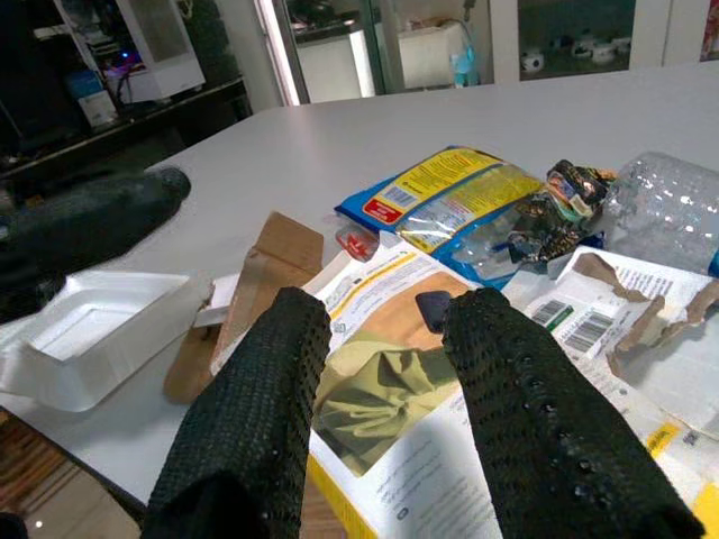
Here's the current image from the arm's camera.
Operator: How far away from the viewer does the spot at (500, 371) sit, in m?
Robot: 0.075 metres
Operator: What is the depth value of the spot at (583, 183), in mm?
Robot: 302 millimetres
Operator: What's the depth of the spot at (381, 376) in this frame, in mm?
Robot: 190 millimetres
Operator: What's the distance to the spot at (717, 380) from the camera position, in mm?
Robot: 173 millimetres
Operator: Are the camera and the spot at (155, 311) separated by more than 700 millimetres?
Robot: nope
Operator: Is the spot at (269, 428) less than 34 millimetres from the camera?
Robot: nope
